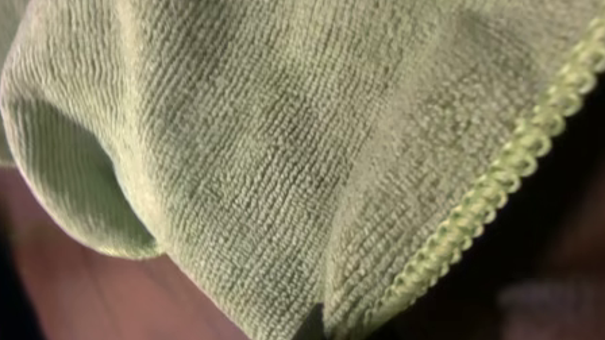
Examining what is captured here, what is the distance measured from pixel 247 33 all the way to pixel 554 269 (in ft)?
0.272

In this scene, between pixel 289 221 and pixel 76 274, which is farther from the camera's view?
pixel 76 274

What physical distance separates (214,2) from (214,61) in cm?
1.4

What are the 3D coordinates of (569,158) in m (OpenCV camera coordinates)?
(0.045, -0.002, 0.069)

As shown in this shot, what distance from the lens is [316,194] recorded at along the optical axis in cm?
10.1

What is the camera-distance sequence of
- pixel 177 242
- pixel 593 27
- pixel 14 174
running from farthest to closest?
pixel 14 174 → pixel 177 242 → pixel 593 27

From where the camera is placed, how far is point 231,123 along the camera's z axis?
11.2cm

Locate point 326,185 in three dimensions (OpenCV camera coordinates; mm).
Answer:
(6, 4, 99)

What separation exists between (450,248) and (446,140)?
0.063ft

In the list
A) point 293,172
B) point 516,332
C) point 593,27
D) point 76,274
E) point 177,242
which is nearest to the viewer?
point 593,27

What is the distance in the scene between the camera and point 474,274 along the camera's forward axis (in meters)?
0.085

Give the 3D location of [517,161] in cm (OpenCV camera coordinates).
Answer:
(3.5, -0.1, 6.8)

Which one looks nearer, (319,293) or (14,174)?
(319,293)

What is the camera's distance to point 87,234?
166 mm

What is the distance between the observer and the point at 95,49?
0.442ft

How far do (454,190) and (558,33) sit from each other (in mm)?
30

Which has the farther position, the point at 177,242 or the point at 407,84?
the point at 177,242

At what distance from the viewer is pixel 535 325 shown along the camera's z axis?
7.8 centimetres

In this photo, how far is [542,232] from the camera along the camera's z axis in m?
0.074

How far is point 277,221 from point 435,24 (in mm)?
58

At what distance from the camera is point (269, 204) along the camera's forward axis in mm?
109

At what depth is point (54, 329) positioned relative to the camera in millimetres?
326
